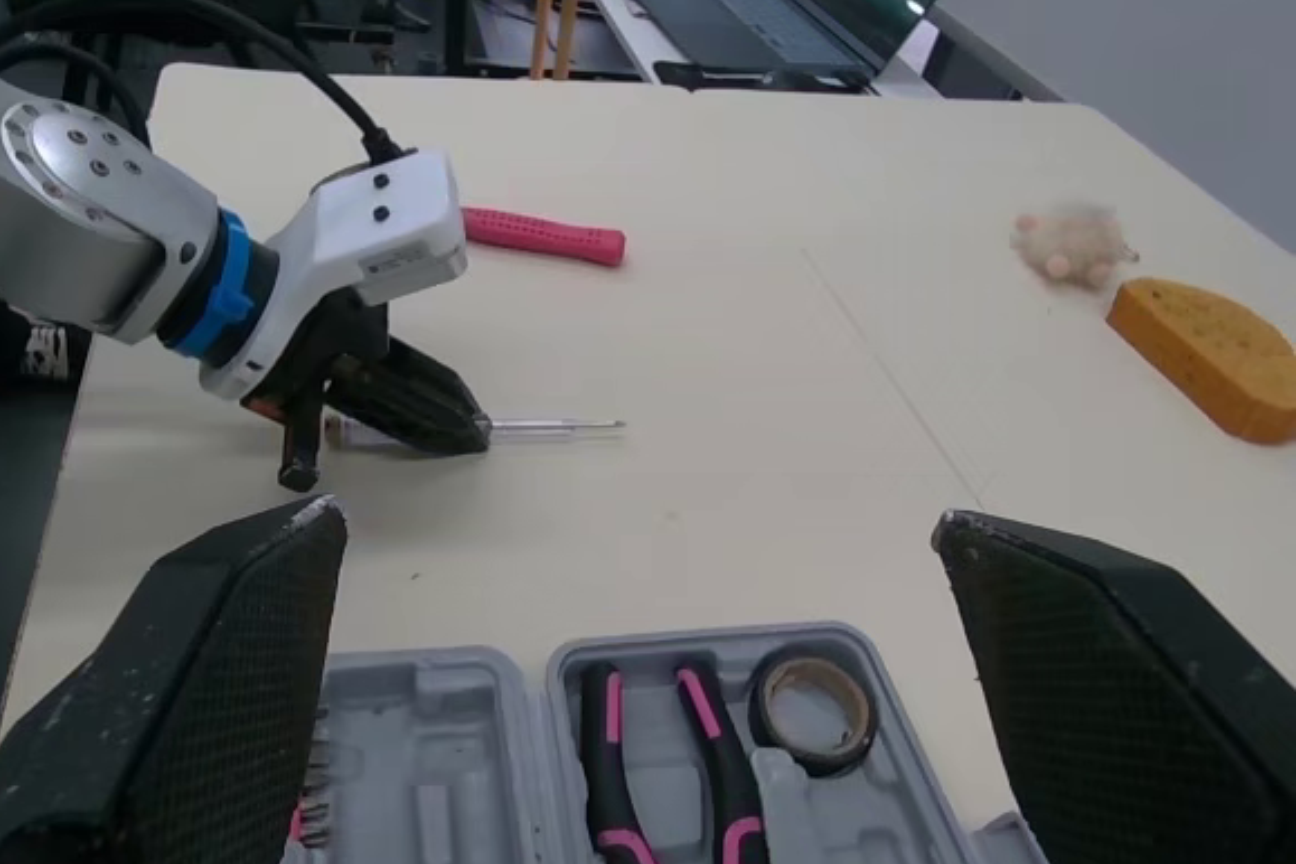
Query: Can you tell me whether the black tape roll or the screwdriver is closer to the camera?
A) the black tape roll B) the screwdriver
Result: A
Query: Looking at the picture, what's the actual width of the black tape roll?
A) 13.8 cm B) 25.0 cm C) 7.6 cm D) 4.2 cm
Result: D
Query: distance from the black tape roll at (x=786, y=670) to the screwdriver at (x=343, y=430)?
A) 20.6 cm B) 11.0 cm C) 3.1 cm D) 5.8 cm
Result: A
